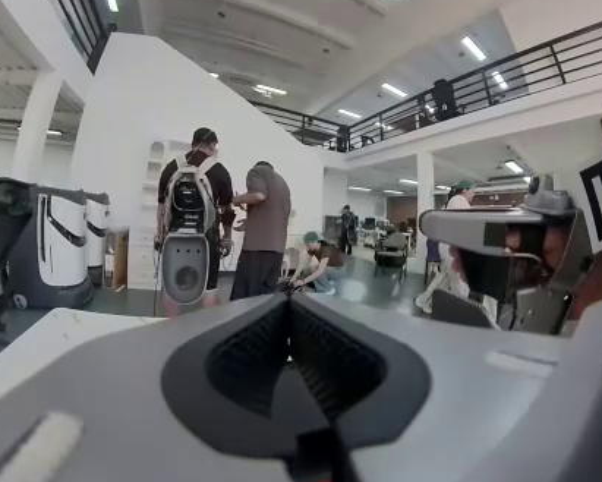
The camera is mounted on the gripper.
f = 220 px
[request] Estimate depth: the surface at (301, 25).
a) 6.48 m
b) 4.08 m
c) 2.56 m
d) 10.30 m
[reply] b)
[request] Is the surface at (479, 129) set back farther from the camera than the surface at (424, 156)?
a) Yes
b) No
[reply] b)
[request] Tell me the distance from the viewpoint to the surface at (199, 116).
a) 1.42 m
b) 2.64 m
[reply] b)
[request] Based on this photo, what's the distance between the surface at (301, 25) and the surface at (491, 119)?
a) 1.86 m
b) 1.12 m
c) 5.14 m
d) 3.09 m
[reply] c)
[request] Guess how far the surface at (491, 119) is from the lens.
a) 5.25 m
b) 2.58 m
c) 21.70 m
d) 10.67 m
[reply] b)
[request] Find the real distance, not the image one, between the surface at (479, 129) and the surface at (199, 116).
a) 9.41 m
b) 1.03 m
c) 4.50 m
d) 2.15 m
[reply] c)
